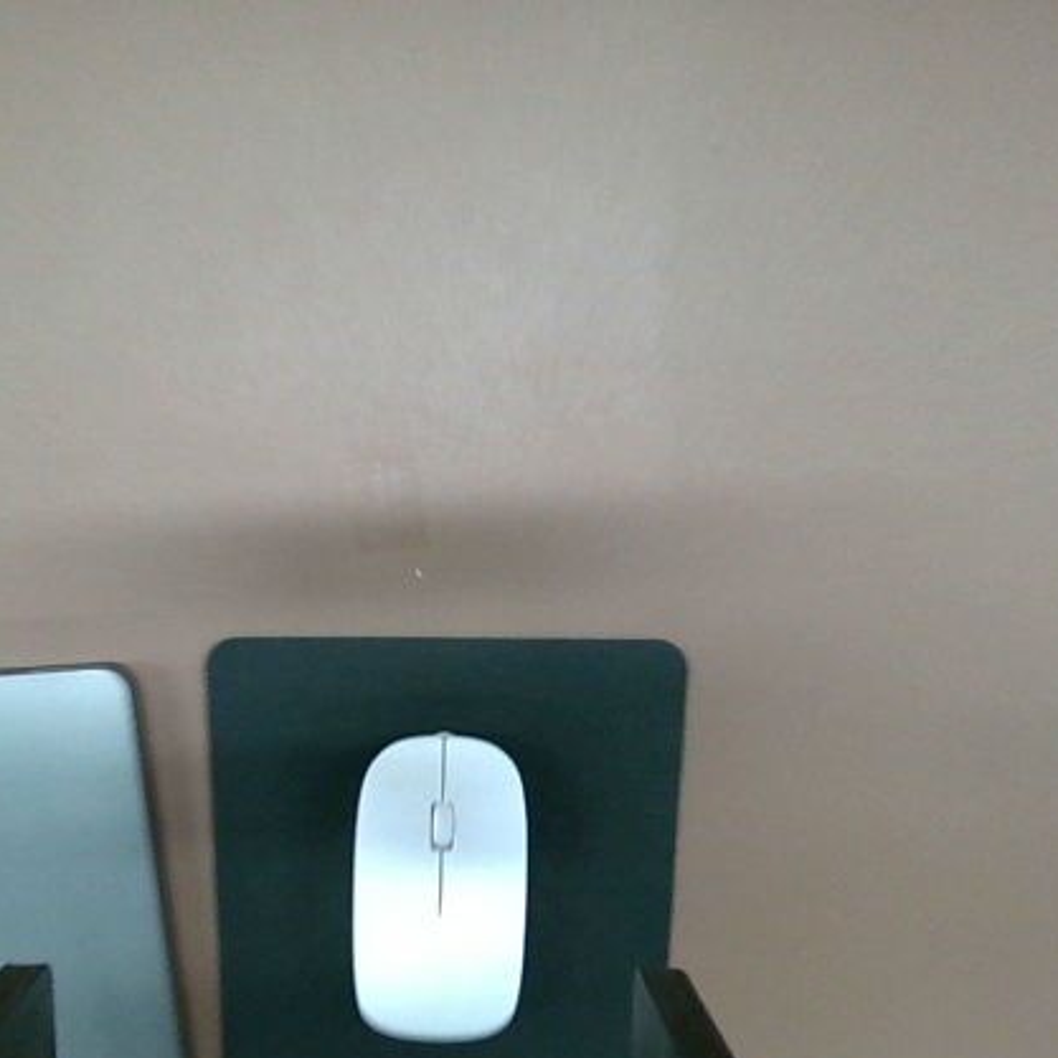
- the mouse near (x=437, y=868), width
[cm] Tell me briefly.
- I'd say 5.8 centimeters.
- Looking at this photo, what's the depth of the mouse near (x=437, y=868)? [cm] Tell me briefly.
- It's roughly 32.8 centimeters from the lens.
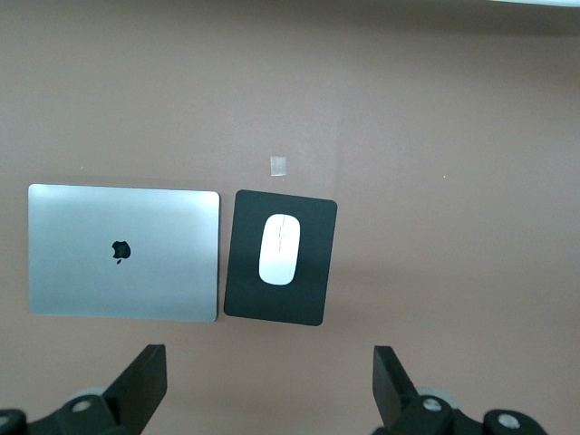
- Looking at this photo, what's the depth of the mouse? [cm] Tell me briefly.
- It's roughly 56.5 centimeters from the lens.
